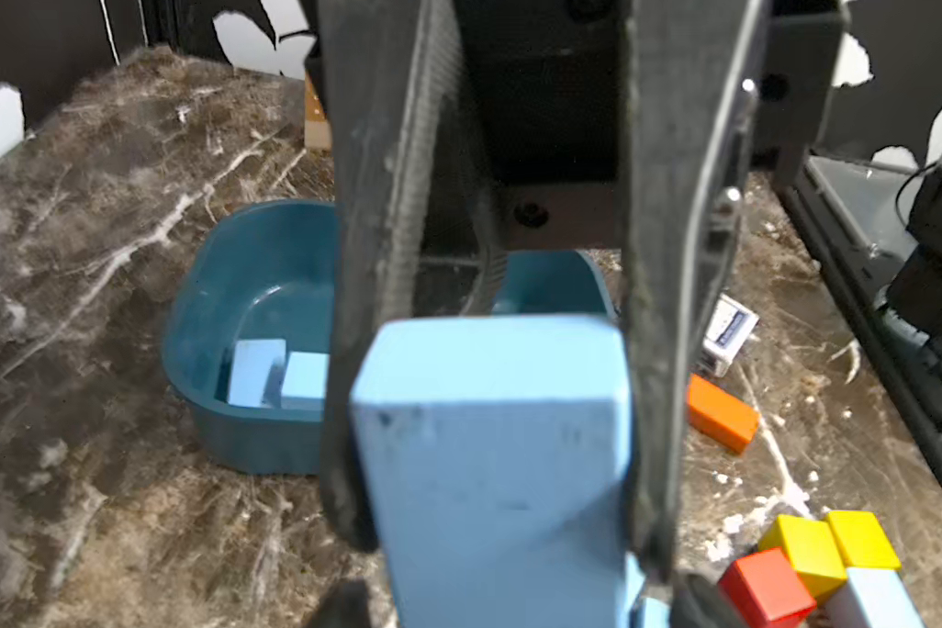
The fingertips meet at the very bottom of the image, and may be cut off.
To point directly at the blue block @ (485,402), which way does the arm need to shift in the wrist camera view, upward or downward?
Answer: up
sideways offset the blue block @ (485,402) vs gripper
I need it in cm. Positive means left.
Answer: 0.3
